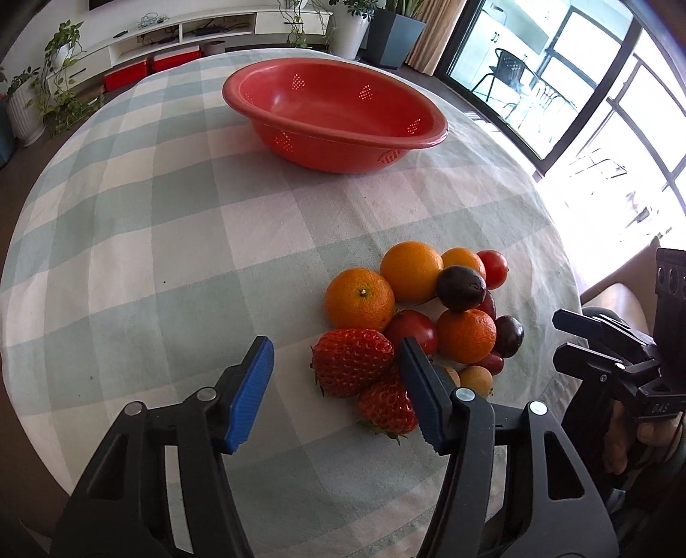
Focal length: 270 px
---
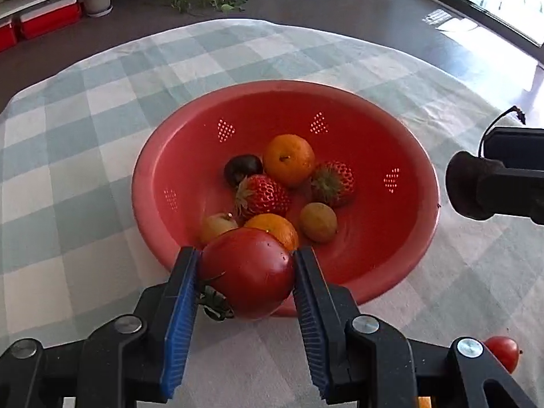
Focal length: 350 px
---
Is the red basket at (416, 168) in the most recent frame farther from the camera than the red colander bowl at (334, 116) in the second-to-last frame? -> No.
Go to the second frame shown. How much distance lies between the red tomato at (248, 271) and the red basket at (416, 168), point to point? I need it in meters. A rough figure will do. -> 0.16 meters.
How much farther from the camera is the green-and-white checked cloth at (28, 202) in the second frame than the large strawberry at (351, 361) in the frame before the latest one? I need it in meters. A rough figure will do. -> 0.15 meters.
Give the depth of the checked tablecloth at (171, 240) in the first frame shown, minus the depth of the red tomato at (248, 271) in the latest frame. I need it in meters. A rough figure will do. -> 0.05 meters.
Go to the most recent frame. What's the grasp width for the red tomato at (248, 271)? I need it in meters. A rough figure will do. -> 0.03 meters.
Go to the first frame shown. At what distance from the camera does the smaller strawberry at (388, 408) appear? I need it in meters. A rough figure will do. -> 0.11 meters.
